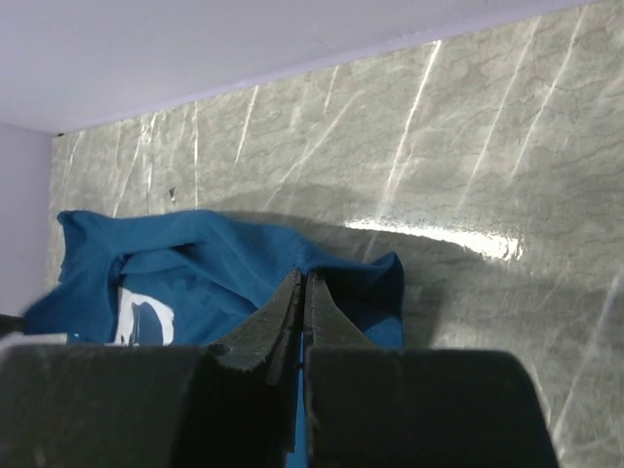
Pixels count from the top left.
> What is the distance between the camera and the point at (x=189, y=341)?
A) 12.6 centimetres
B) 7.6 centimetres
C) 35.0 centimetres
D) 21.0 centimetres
C)
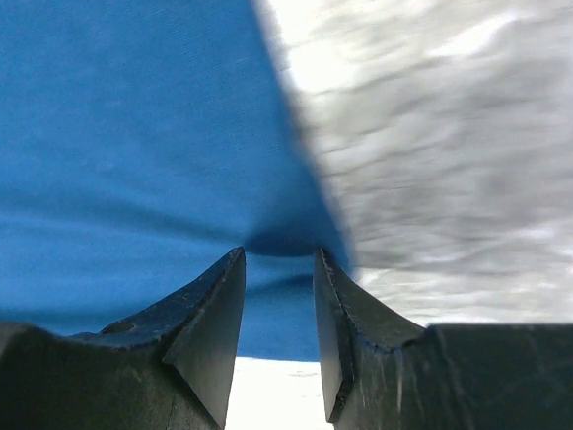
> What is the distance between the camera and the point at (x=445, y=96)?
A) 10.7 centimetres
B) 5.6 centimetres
A)
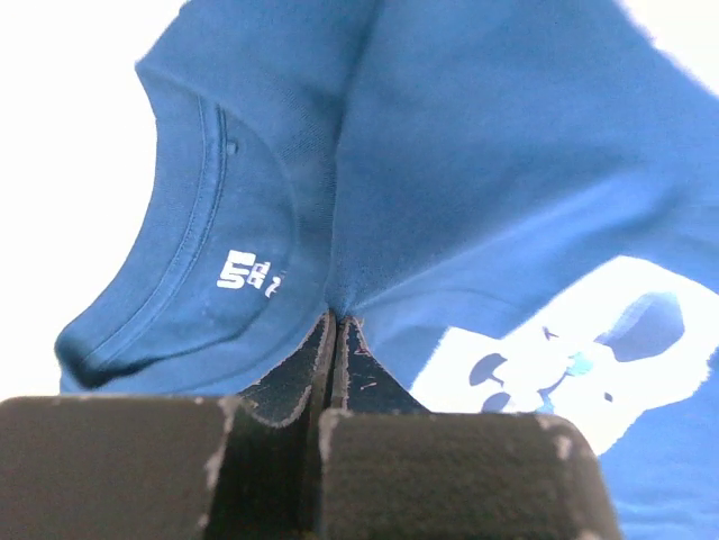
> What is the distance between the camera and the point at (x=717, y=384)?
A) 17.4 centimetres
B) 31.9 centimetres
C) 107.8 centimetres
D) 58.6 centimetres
B)
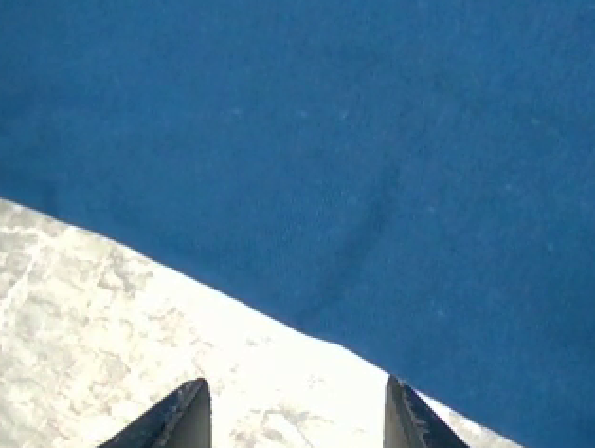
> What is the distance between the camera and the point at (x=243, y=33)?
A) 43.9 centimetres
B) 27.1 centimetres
B)
